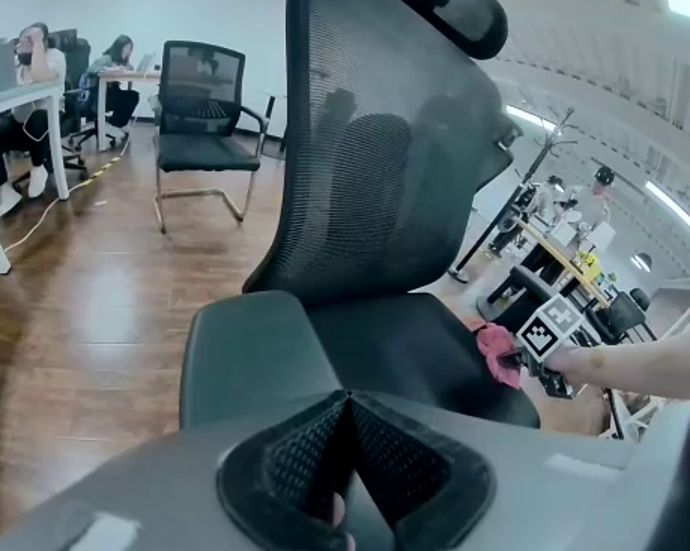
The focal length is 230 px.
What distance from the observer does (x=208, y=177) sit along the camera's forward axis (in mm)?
1577

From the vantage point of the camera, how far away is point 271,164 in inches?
87.75

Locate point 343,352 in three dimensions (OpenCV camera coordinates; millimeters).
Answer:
(-2, 126, 358)

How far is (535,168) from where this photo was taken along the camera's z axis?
1.29 m

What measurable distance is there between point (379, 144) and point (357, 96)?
0.07m

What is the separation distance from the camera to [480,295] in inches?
71.99

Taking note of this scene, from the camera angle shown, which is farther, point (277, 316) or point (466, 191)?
point (466, 191)

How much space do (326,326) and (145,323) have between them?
76.0cm

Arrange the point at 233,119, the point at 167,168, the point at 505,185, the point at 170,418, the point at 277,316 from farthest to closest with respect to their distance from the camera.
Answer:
the point at 505,185 → the point at 233,119 → the point at 167,168 → the point at 170,418 → the point at 277,316

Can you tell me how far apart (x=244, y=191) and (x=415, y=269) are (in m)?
1.59

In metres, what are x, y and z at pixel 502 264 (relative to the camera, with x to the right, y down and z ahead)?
(2.083, -0.155, 2.660)

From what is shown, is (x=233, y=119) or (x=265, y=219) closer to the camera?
(x=233, y=119)

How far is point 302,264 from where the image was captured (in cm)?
32.1

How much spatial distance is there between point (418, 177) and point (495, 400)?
0.44 meters

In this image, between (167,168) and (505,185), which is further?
(505,185)

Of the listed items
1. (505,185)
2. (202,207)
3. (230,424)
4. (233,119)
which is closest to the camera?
(230,424)

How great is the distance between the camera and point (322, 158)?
26.7 cm

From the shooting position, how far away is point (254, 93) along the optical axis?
2.22m

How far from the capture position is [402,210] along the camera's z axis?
36.7cm

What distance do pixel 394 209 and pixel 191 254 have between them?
1.04 m

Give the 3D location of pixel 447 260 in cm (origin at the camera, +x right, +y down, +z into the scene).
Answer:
(23.2, -3.5, 49.1)

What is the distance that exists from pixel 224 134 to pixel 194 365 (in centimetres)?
152.7

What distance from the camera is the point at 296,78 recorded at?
21.7cm
